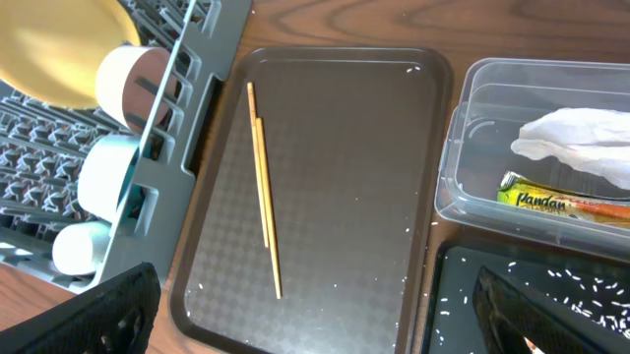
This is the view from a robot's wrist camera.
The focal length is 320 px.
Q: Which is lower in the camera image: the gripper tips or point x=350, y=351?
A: point x=350, y=351
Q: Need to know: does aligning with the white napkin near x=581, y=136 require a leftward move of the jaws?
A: no
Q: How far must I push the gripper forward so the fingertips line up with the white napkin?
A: 21.6 cm
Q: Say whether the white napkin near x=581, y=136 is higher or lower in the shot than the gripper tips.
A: higher
